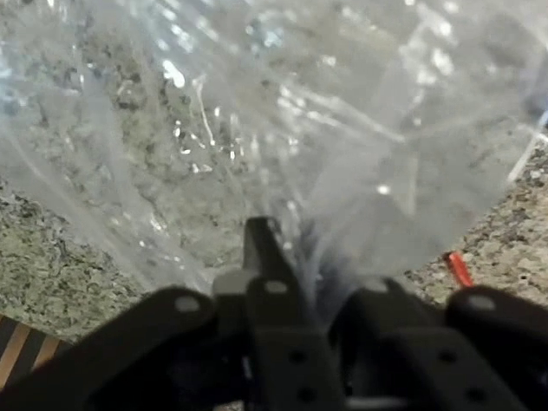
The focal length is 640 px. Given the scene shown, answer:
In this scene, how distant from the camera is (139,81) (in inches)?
17.27

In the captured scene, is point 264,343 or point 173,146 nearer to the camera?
point 264,343

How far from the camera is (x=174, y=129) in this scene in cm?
46.3

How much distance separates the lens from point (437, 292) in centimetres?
57.9

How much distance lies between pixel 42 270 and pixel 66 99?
0.21 m

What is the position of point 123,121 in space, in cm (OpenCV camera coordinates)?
(-11.2, -6.3, 46.4)

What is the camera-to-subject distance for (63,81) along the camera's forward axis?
44.5 cm

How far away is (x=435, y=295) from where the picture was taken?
582 millimetres

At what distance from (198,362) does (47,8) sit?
13.97 inches

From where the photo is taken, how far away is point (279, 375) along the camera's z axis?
95 millimetres

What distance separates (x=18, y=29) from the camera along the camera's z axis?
1.373ft

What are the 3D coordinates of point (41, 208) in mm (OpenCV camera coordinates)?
(-205, 3, 539)

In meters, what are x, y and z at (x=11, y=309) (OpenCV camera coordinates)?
(-0.281, 0.113, 0.651)

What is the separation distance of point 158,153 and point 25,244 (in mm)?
190

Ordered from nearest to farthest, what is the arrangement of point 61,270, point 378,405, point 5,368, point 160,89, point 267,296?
point 378,405
point 267,296
point 160,89
point 61,270
point 5,368

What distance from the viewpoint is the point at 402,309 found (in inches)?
5.00

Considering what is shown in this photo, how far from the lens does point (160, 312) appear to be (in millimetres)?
118

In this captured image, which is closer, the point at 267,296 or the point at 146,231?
the point at 267,296

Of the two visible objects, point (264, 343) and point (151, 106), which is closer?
point (264, 343)

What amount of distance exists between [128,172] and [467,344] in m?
0.42

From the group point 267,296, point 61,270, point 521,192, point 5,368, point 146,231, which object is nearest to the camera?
point 267,296

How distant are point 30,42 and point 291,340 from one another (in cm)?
38.9
